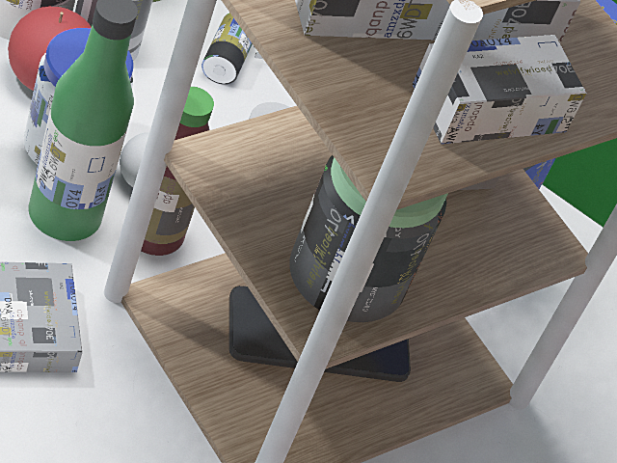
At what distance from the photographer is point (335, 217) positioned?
1.302 metres

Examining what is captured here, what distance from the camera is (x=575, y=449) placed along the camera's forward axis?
1577mm

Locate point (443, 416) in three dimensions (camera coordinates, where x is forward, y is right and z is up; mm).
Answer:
(1556, 106, -144)

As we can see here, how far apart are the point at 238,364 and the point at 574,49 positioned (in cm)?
37.6

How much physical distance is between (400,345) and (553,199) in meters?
0.251

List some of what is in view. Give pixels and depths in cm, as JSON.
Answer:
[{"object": "bottle", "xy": [86, 129], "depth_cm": 148.1}]

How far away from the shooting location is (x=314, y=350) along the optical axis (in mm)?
1305

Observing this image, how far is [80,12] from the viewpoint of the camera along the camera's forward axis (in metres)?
1.682

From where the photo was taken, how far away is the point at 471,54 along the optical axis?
125.8 centimetres

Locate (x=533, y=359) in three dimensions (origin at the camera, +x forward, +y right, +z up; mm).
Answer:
(1546, 175, -99)

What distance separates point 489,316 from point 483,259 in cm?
21.2

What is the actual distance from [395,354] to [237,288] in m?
0.135

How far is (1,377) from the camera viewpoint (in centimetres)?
148.2

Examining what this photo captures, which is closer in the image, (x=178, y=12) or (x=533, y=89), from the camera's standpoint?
(x=533, y=89)

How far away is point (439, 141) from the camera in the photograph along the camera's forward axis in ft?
4.127

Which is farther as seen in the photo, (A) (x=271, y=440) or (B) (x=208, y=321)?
(B) (x=208, y=321)

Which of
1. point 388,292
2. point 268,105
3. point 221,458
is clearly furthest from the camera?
point 268,105

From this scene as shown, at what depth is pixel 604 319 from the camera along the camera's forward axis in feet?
5.489
